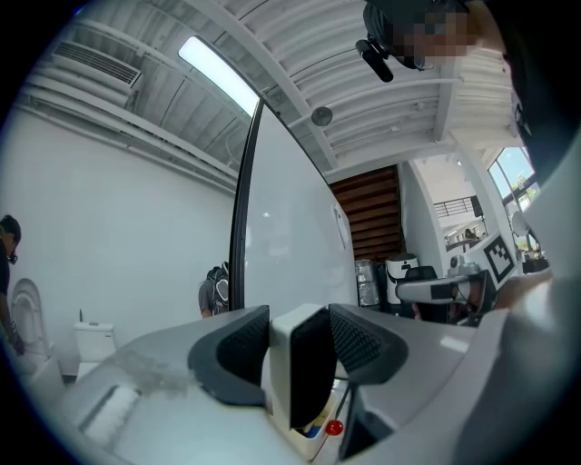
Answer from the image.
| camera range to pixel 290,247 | 12.7 inches |
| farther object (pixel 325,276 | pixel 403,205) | pixel 403,205 |
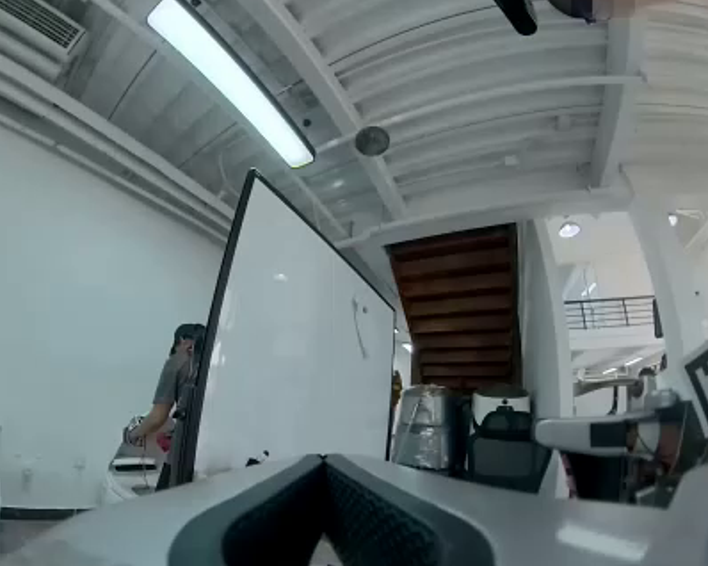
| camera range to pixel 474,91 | 56.7 inches |
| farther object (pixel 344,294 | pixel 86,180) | pixel 86,180 |
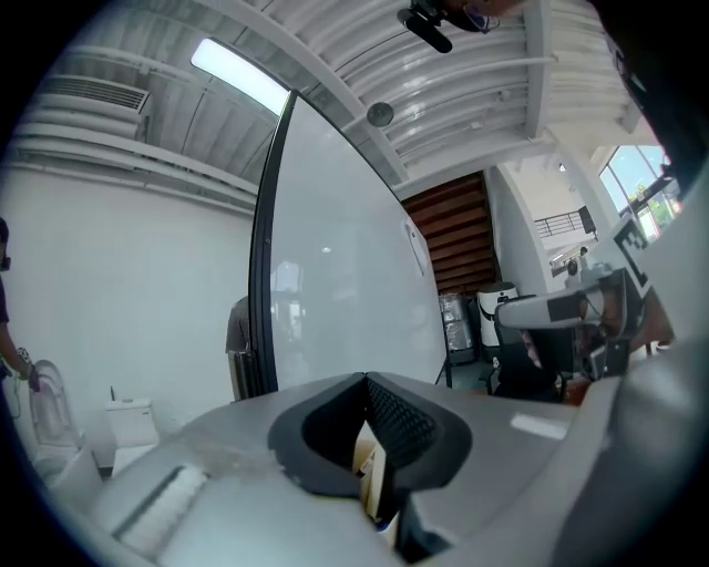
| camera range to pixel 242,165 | 52.6 inches |
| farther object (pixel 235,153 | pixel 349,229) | pixel 235,153 |
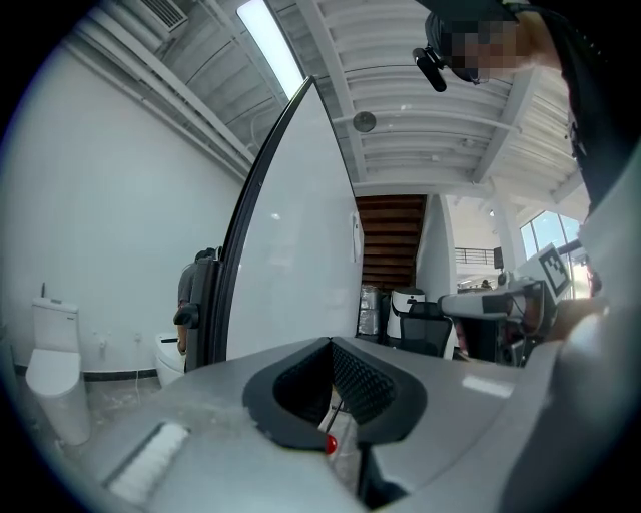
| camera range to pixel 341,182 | 23.0 inches |
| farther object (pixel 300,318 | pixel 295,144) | pixel 300,318 |
